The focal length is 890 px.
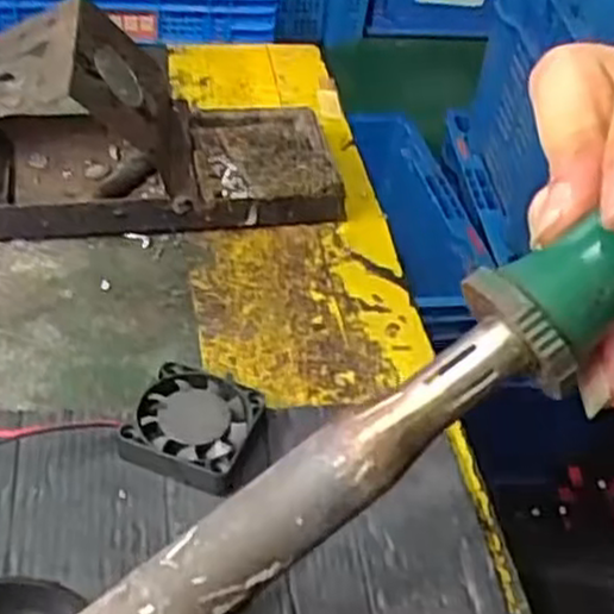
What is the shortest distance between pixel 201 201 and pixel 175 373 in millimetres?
98

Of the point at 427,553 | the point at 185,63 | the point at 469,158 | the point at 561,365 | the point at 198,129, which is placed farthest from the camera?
the point at 469,158

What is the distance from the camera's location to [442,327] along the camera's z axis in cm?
101.3

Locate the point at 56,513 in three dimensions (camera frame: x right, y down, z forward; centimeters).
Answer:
(-7.9, 6.5, 27.9)

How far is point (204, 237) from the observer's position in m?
0.39

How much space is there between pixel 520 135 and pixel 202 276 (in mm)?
840

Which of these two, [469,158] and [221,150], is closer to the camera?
[221,150]

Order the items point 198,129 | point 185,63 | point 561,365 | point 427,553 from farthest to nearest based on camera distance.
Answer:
point 185,63, point 198,129, point 427,553, point 561,365

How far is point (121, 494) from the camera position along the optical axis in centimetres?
28.7

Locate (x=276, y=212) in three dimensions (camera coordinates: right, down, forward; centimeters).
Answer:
(-1.4, -4.2, 39.1)

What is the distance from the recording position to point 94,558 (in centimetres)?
27.0

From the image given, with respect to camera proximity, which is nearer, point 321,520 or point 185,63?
point 321,520

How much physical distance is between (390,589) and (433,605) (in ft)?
0.04

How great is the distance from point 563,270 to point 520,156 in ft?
3.22

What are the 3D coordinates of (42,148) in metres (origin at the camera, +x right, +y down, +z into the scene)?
(-0.127, -0.076, 0.417)

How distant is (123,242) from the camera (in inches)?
15.05

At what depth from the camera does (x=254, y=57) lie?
50.5cm

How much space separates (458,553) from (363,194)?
0.624ft

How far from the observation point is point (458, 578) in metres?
0.28

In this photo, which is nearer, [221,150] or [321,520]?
[321,520]

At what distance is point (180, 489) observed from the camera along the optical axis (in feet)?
0.96

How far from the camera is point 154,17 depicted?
1467 mm

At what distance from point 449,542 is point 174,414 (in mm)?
99
